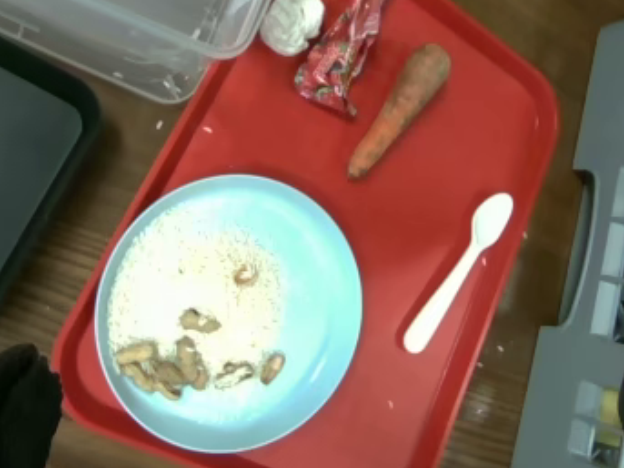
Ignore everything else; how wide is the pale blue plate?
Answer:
182 mm
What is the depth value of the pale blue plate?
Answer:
397 mm
